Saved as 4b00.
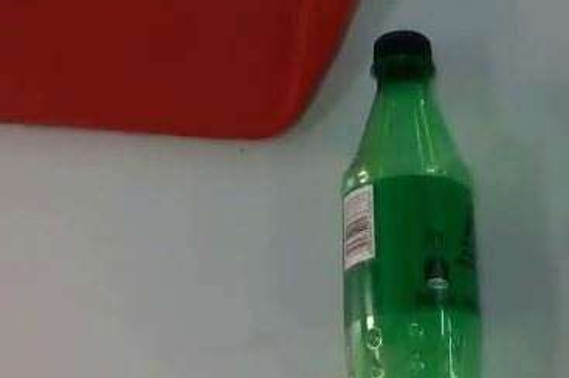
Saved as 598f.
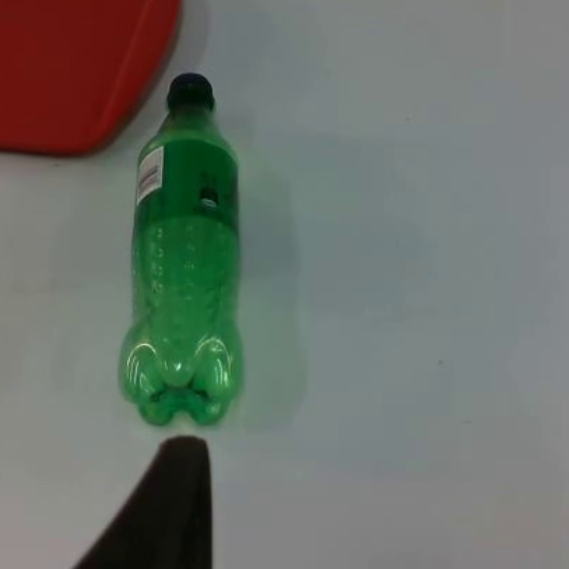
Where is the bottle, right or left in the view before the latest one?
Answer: right
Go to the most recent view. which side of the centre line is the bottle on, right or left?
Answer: left
